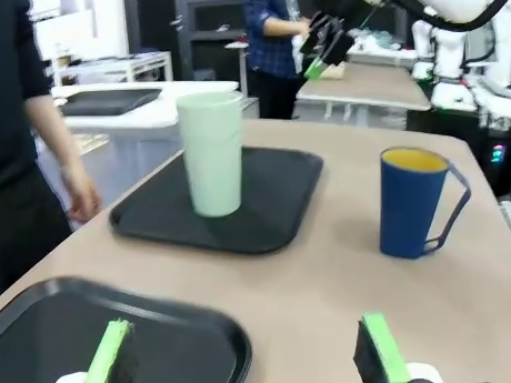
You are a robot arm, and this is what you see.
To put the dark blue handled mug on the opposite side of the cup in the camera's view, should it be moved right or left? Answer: Left
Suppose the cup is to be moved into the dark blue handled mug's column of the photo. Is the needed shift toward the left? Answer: No
